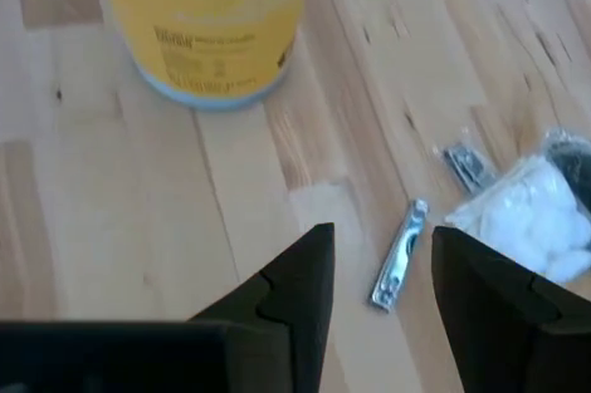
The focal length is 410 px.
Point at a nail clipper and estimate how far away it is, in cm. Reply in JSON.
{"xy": [397, 270], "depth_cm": 26.1}
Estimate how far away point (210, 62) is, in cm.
21.7
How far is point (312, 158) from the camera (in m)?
0.278
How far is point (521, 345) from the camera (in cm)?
6.2
